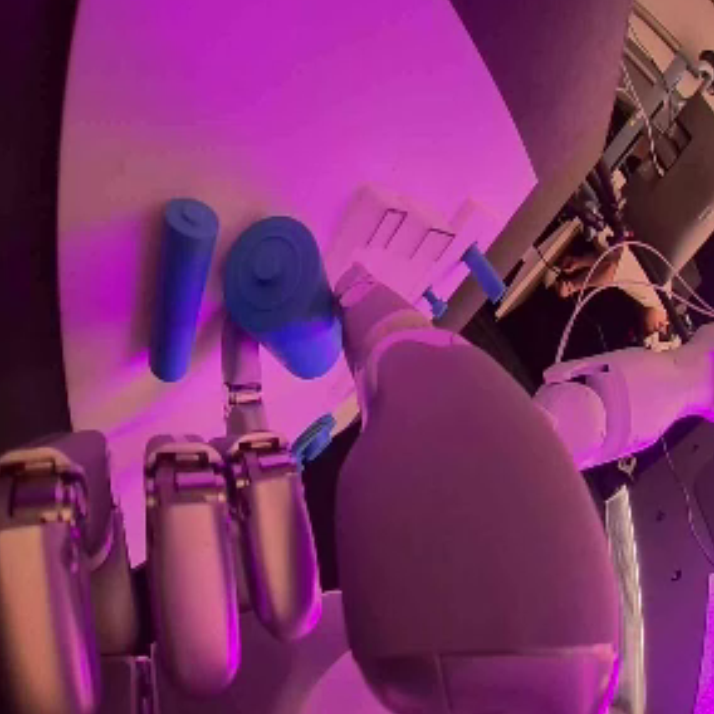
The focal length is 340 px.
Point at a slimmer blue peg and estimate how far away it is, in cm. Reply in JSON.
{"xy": [182, 285], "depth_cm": 8.3}
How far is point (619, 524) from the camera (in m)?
2.27
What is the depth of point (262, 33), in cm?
6.1
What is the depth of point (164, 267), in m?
0.08
